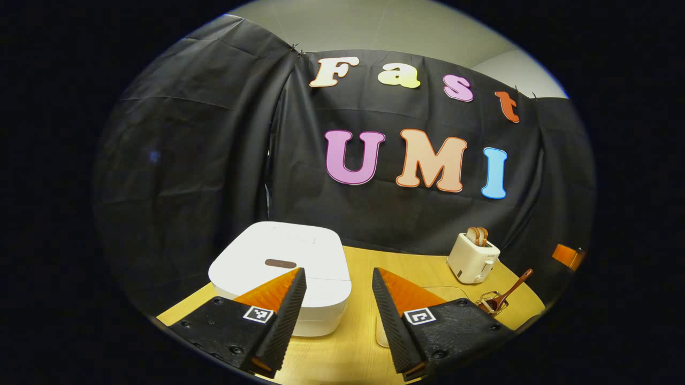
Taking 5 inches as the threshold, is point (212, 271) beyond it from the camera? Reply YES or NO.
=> YES.
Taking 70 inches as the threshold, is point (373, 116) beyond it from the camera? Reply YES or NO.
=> NO.
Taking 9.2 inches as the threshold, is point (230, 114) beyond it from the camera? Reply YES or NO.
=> YES.
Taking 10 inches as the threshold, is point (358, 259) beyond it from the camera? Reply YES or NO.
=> YES.
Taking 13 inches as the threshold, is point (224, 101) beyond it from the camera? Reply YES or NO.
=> YES.
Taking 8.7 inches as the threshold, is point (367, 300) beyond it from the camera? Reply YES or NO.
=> YES.
